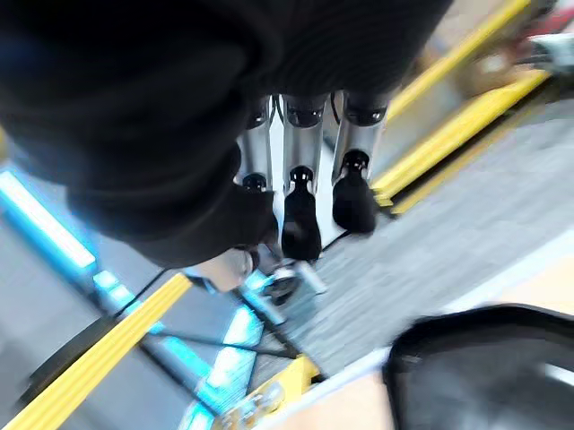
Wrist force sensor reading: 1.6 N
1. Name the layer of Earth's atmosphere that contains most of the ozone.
The stratosphere
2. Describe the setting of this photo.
It is an indoor space with a grey floor and yellow frames or bars.
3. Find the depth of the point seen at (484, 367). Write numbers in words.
twenty-one centimetres
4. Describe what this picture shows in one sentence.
A robotic hand with metallic, black-tipped fingers and a dark cover hangs in a tilted, blurry indoor view with yellow bars, a grey floor and a black container-like object.
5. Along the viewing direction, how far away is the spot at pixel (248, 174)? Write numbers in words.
eleven centimetres
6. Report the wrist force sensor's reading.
1.6 N
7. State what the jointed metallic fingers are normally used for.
They are normally used for gripping and handling objects.
